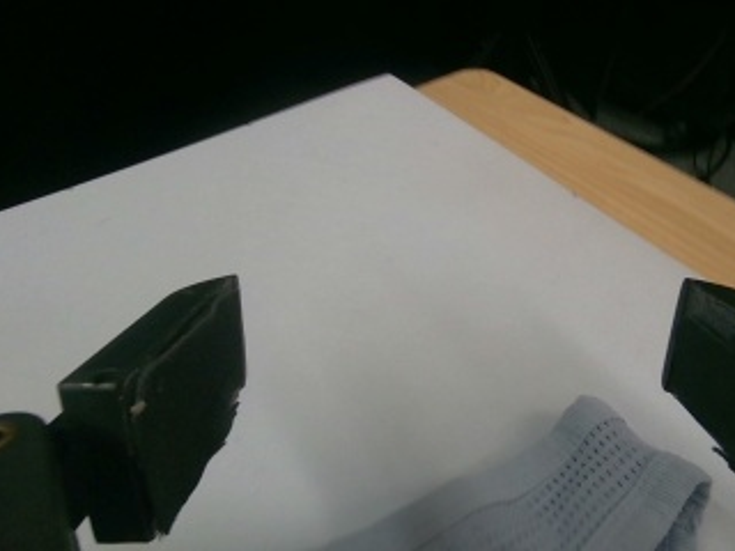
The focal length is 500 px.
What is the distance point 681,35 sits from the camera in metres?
1.081

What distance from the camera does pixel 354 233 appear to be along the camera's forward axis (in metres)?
0.279

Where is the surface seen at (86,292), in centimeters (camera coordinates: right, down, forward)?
(-14.2, 0.9, 26.3)

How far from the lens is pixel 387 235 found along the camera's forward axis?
276mm

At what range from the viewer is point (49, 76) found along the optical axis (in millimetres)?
554

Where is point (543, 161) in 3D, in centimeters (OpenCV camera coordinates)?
(12.4, -8.0, 34.2)

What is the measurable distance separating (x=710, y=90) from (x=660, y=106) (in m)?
0.142

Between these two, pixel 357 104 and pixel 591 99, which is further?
pixel 591 99

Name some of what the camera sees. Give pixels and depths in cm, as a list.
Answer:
- garment (573, 487): 15.3 cm

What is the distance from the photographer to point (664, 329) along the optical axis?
0.218 m

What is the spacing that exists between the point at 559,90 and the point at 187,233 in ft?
3.893

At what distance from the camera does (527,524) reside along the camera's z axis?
14.9cm

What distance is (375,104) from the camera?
371 mm

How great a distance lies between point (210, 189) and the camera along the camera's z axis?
1.036 ft

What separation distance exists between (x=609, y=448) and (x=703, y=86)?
4.343ft

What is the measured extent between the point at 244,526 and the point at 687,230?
0.284 m

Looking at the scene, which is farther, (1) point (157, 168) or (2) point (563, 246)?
(1) point (157, 168)

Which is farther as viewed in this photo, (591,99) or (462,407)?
(591,99)
